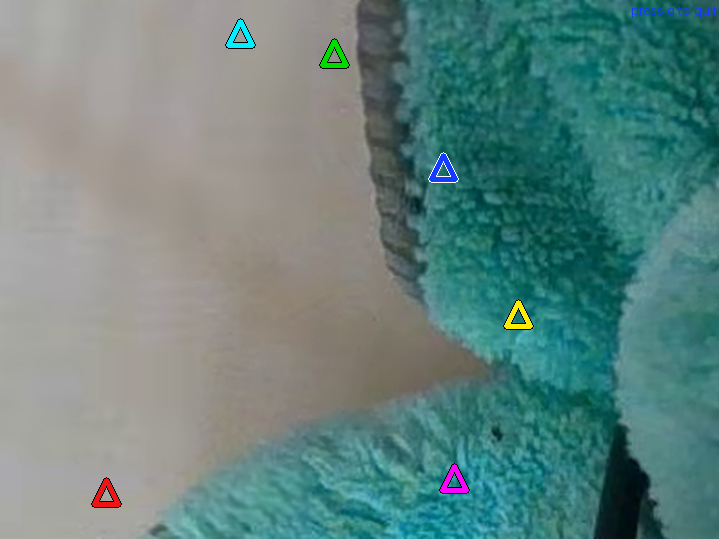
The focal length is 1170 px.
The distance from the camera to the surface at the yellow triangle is 0.129m.
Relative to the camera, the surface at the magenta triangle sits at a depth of 0.132m.
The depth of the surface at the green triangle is 0.178m.
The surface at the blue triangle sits 0.127m from the camera.
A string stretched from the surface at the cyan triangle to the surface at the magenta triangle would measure 0.080m.
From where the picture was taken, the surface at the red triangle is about 0.179m away.
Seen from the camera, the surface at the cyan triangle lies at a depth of 0.182m.
